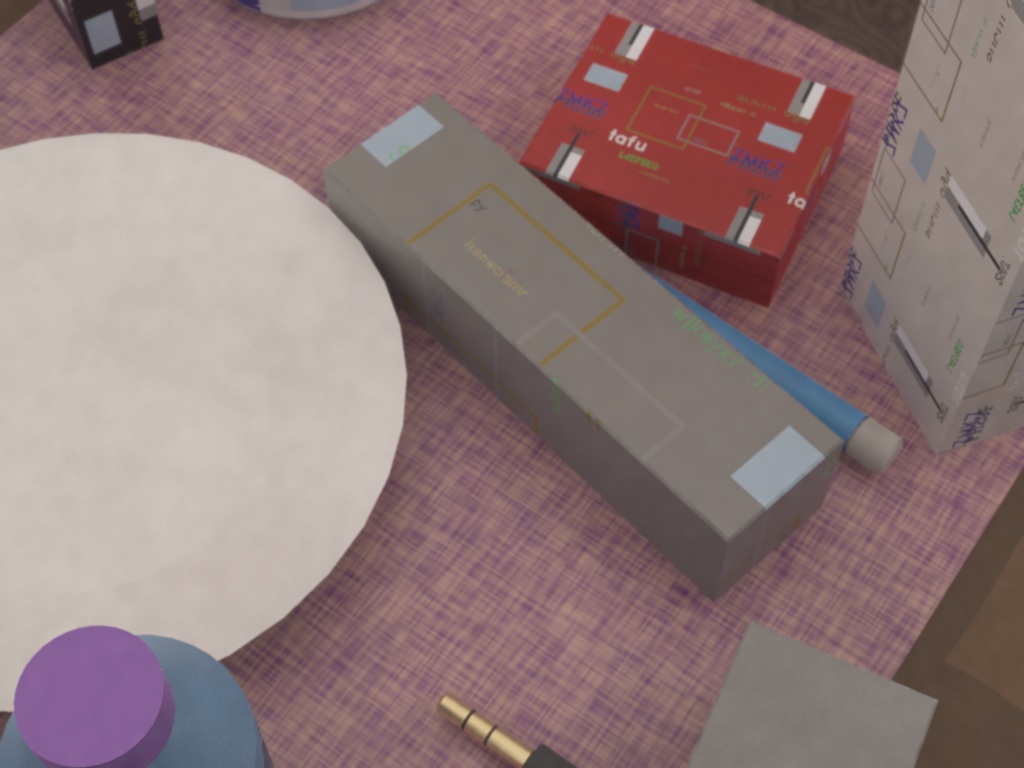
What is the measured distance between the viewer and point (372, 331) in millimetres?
497

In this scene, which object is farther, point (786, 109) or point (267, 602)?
point (786, 109)

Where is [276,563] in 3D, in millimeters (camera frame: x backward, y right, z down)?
(-462, -66, 50)

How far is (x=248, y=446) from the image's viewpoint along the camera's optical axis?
0.496 m

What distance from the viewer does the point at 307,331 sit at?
20.04 inches

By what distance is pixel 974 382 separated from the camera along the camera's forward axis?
461 mm

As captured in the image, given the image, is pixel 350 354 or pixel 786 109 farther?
pixel 786 109

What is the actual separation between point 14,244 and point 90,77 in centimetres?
8.1

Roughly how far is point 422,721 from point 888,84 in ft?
0.912

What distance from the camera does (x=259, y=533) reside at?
47.4 cm

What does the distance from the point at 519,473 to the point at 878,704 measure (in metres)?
0.136

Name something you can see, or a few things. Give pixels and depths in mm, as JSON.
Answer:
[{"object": "plug", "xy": [498, 736], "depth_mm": 443}]

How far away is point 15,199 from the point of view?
53.0cm

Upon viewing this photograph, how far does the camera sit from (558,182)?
1.704 feet

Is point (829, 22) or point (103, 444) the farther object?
point (829, 22)

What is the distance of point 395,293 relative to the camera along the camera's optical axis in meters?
0.522

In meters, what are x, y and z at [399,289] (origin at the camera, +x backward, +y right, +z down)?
(-0.516, -0.035, -0.030)

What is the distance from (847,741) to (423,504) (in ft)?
0.489
